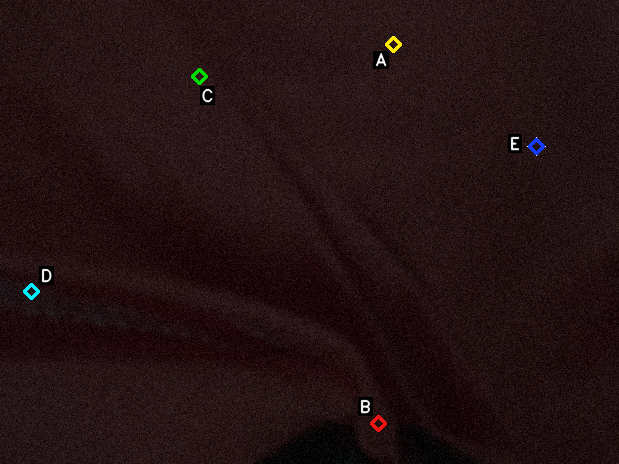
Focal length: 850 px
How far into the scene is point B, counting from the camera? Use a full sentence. Seen from the camera, point B lies at a depth of 5.1 in.
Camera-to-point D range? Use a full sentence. The distance between the lens and point D is 5.2 in.
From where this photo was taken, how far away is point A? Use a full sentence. The range from the camera to point A is 5.6 in.
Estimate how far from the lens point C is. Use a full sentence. Point C sits 5.3 in from the camera.
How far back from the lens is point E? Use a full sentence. Measured from the camera, point E is 6.0 in away.
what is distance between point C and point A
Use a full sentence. The estimated distance from point A to point C is 1.3 in.
